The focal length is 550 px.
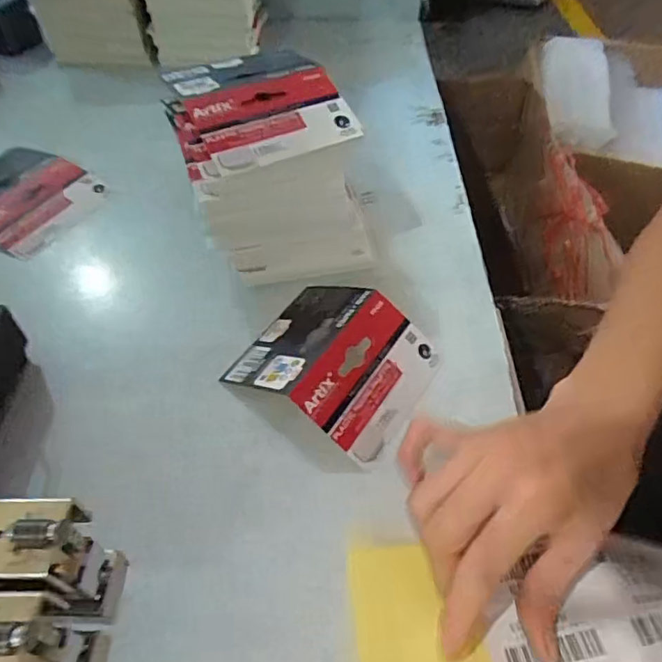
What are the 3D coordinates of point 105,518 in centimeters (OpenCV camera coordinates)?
(-12.1, 10.0, 30.0)

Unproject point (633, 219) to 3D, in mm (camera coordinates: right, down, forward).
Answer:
(414, -153, 751)

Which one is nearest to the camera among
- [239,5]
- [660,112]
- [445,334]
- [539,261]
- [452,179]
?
[445,334]

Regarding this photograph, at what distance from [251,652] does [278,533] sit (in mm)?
55

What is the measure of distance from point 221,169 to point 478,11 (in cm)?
214.3

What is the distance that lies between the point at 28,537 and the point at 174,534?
13.1 cm

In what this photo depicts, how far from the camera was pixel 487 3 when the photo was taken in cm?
204.5

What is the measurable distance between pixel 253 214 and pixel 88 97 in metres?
0.328

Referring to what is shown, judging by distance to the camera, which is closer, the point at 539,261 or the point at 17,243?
the point at 17,243

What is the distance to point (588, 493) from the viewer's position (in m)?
0.252

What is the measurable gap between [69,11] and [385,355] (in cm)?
54.4

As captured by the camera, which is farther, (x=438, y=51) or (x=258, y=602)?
(x=438, y=51)

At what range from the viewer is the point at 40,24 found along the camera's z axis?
607 mm

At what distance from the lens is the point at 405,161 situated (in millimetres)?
502

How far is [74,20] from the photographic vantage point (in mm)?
606

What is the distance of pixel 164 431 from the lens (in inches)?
13.29

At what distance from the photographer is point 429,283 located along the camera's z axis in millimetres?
414

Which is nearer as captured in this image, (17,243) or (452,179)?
(17,243)

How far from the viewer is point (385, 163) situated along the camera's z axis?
495 mm

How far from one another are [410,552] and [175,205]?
36.2cm

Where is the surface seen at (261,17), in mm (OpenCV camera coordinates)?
(-85, -385, 673)

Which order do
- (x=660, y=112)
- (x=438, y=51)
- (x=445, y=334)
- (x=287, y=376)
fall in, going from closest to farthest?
1. (x=287, y=376)
2. (x=445, y=334)
3. (x=660, y=112)
4. (x=438, y=51)

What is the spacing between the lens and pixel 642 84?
1.070 meters
